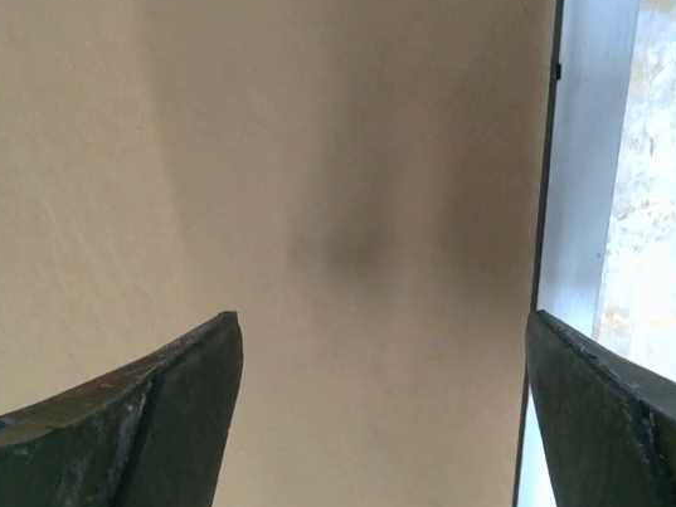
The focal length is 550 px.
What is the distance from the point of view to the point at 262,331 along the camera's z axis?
21.8 centimetres

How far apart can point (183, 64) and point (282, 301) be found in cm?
8.9

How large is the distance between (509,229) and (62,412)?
133mm

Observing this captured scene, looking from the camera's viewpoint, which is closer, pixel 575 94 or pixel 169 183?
pixel 575 94

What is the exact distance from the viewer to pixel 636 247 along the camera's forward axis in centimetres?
16.9

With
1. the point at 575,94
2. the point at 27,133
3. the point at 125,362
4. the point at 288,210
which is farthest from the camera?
the point at 125,362

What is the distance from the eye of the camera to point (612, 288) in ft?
0.580

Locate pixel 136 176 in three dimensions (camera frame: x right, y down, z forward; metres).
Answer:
(-0.074, -0.028, 0.209)

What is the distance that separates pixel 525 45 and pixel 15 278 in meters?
0.228

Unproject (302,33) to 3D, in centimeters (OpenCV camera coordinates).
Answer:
(-1.0, -6.8, 16.8)

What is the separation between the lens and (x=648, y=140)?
0.507ft

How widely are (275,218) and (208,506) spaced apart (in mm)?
100

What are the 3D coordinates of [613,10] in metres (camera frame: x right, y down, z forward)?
(0.076, -0.067, 0.141)

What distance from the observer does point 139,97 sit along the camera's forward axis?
0.196 metres

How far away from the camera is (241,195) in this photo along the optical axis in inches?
7.79

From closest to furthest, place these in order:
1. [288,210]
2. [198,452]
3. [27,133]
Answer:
[198,452] → [288,210] → [27,133]

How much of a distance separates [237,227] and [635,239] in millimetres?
138

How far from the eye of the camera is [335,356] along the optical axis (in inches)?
8.35

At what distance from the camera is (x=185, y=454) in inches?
4.37

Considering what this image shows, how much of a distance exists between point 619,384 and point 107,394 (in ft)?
0.279

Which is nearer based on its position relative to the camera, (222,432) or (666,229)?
(222,432)

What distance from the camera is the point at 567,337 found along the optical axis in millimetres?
115

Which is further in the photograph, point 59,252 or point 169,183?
point 59,252
